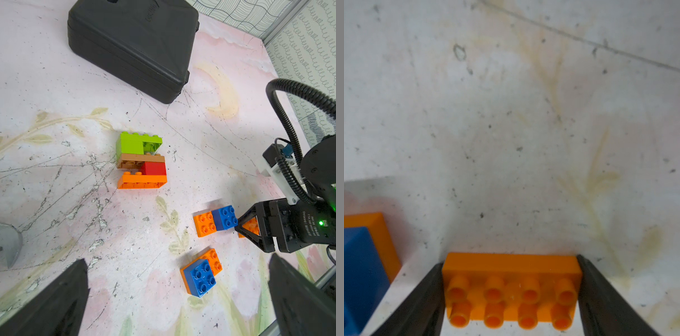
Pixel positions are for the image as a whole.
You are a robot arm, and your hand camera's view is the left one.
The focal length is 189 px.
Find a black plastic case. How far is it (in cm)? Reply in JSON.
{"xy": [133, 43], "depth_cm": 28.4}
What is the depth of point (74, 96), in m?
0.28
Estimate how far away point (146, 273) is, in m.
0.25
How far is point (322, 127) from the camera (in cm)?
64.3
